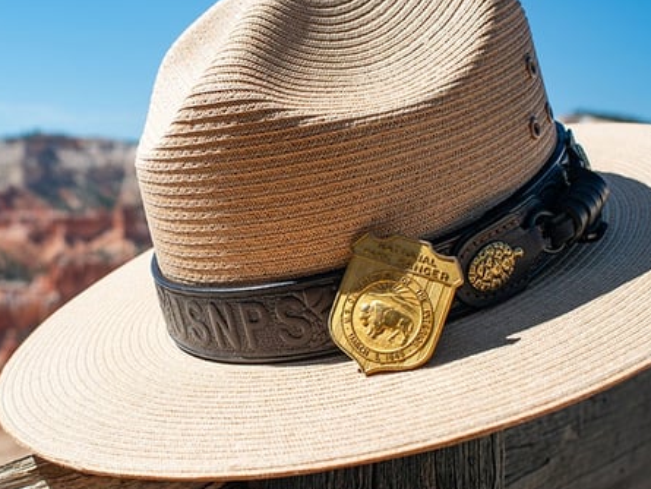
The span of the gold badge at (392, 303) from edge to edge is 6 centimetres.
